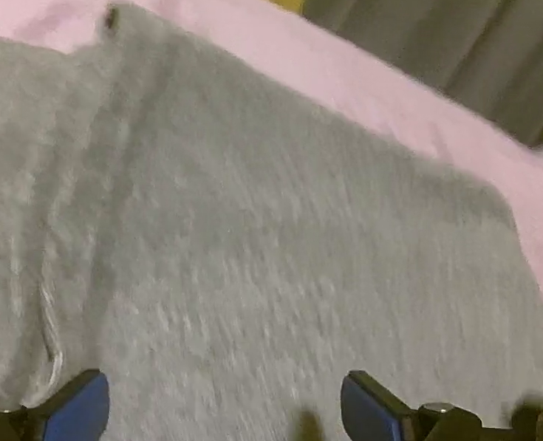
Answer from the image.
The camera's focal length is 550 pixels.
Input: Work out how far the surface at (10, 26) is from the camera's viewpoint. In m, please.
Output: Approx. 0.30 meters
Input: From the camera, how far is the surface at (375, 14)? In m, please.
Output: Approx. 1.24 meters
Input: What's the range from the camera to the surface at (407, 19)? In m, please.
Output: Approx. 1.25 meters
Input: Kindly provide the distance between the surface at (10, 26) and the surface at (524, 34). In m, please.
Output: Approx. 1.31 meters
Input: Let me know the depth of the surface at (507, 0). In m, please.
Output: Approx. 1.21 meters
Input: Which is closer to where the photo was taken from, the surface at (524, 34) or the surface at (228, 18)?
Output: The surface at (228, 18)
